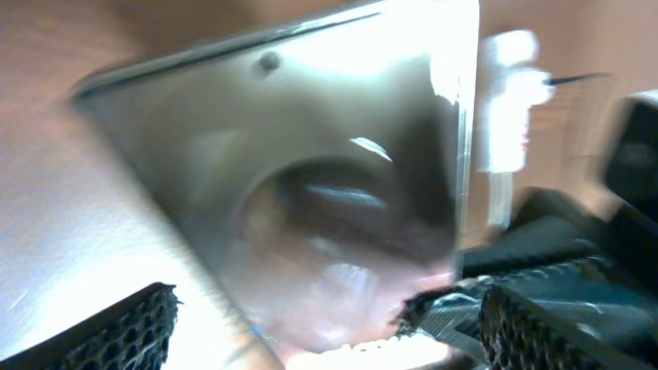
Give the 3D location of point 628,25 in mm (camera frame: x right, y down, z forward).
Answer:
(629, -339, 701)

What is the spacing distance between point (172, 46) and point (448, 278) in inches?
8.76

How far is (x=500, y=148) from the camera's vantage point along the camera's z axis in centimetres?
51.1

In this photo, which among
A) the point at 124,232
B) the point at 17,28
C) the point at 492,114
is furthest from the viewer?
the point at 492,114

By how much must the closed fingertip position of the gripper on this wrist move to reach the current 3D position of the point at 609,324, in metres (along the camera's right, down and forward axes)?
(0.096, 0.014, 0.018)

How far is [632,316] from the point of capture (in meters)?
0.11

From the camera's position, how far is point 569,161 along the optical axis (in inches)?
28.75

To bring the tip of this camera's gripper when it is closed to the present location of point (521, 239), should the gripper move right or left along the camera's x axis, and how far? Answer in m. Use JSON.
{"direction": "right", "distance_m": 0.079}

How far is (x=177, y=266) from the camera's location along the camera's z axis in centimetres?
24.8

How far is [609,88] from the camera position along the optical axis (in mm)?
738

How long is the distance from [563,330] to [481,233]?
50.2cm

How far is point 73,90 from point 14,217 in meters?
0.08

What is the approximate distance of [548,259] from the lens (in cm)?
13.2

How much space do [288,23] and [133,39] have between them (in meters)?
0.12

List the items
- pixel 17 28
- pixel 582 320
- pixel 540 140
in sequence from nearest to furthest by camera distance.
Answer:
pixel 582 320 → pixel 17 28 → pixel 540 140

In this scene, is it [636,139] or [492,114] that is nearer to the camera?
[636,139]

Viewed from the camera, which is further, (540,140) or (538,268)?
(540,140)

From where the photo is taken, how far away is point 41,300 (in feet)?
0.66

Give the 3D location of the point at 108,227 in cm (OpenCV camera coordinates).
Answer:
(-14.6, 2.8, 21.7)

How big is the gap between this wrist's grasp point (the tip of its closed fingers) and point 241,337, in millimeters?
232

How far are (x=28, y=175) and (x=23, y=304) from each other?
0.08 m

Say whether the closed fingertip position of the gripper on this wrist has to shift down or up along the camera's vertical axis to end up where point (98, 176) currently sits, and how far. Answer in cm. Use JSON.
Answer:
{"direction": "up", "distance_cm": 4.0}

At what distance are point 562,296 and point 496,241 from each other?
0.03 m

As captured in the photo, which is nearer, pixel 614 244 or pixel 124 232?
pixel 614 244

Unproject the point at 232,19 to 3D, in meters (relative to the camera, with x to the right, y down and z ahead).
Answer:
(-0.073, -0.124, 0.246)

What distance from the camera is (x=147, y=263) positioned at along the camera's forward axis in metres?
0.23

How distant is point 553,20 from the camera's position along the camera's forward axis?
586mm
